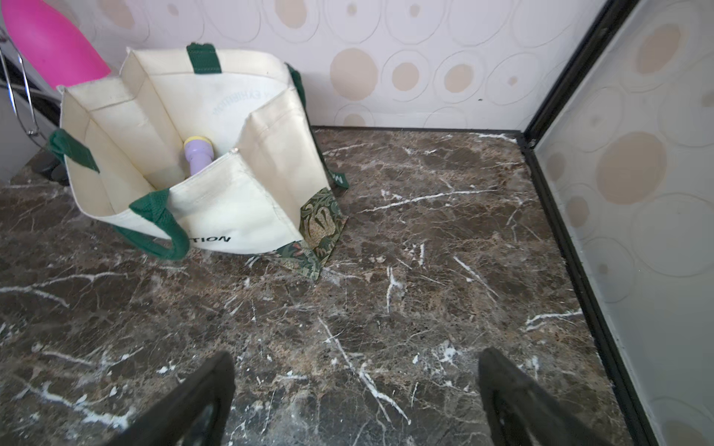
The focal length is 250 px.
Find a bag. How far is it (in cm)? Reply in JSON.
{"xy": [256, 205], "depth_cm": 27.7}
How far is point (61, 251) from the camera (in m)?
0.445
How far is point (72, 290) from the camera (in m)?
0.408
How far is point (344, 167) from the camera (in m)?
0.534
